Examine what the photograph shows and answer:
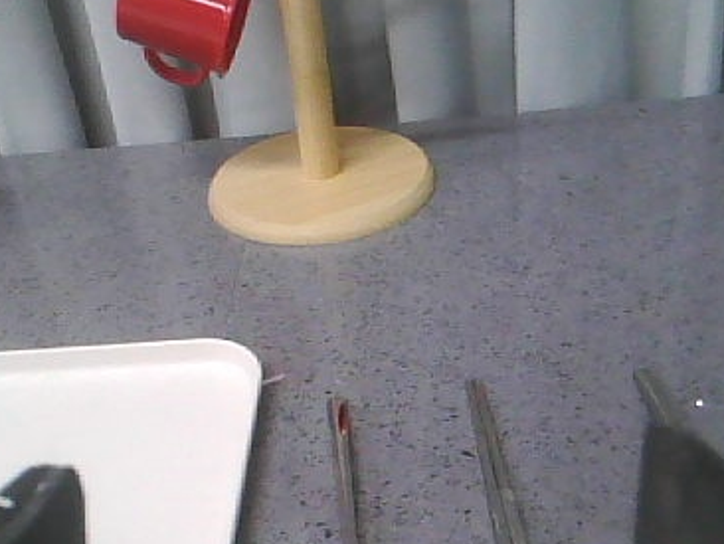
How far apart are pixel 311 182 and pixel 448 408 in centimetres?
22.8

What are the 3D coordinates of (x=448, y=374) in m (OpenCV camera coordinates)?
(0.041, 0.049, 0.468)

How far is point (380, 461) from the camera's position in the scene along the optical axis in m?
0.423

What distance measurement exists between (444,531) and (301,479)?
0.067 m

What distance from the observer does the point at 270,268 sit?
0.567 meters

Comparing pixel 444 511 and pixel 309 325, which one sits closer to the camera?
pixel 444 511

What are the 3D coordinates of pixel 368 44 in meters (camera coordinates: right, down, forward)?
(0.005, -0.169, 0.723)

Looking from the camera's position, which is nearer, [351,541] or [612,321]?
[351,541]

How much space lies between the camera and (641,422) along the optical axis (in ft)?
1.408

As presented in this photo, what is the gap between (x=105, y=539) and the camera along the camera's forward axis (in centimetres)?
39.9

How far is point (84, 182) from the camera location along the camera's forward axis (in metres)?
0.685

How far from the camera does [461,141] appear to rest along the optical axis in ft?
2.245

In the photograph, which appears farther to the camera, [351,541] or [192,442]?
[192,442]

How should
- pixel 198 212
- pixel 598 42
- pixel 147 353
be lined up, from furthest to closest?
1. pixel 598 42
2. pixel 198 212
3. pixel 147 353

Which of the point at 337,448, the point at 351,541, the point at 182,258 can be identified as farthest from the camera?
the point at 182,258

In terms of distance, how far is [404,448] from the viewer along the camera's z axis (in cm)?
42.9

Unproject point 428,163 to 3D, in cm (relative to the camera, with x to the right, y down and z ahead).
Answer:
(4.3, -7.1, 63.5)

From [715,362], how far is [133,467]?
0.270 metres

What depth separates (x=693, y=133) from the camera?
2.159 ft

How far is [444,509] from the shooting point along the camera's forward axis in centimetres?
39.7

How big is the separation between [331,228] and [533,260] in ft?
0.398

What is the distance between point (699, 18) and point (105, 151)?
1.429ft

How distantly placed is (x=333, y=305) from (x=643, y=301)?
6.38 inches
